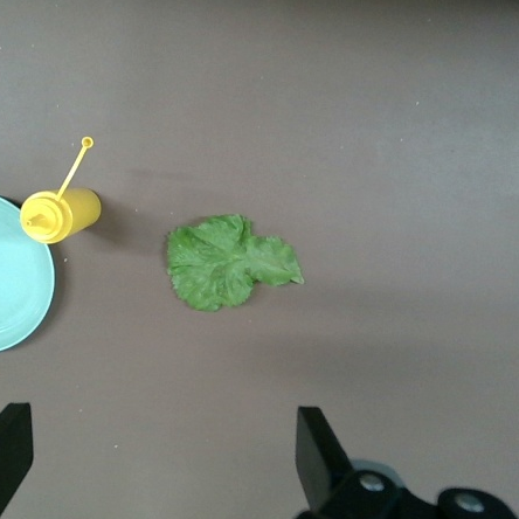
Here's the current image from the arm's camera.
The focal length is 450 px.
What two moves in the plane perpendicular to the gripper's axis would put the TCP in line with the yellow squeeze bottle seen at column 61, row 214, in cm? You'd move 10.7cm left and 6.5cm up.
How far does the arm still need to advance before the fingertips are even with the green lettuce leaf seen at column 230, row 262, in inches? Close to 15.2in.
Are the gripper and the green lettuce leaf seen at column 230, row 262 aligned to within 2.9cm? No.
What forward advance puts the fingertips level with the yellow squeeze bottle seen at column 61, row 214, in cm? About 24.2cm, forward only.
